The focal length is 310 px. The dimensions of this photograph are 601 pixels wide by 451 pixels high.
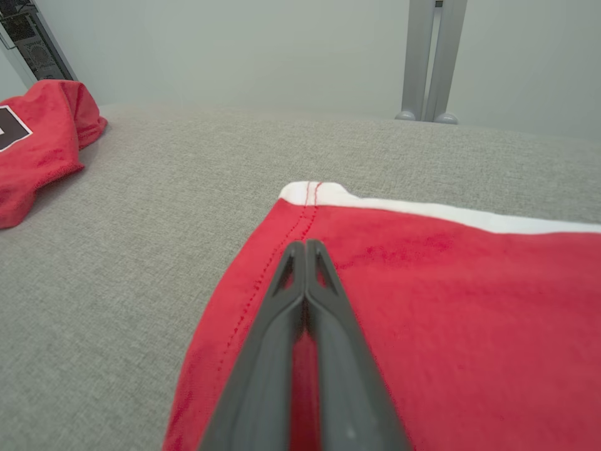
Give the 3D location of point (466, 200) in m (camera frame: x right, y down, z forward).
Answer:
(0.097, -0.015, 0.183)

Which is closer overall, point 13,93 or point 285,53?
point 285,53

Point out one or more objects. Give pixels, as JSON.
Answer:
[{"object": "folded garment", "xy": [487, 301]}]

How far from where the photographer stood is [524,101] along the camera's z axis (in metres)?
0.480

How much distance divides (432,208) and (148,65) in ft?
2.815

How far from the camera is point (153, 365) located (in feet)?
0.442

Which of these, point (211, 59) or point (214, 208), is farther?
point (211, 59)

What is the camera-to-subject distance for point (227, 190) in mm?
221

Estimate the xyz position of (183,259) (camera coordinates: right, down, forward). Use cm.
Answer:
(-6.8, 2.0, 17.8)

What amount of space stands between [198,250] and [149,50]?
2.538ft

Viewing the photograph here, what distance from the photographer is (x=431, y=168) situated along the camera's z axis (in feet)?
0.700

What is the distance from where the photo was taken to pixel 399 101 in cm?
56.5

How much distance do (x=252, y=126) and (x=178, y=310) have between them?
8.12 inches

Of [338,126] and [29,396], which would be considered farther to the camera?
[338,126]

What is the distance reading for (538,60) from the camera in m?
0.437

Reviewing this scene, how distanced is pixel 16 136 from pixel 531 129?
0.680 metres

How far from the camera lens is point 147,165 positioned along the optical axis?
0.267 m

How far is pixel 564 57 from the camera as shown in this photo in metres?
0.422
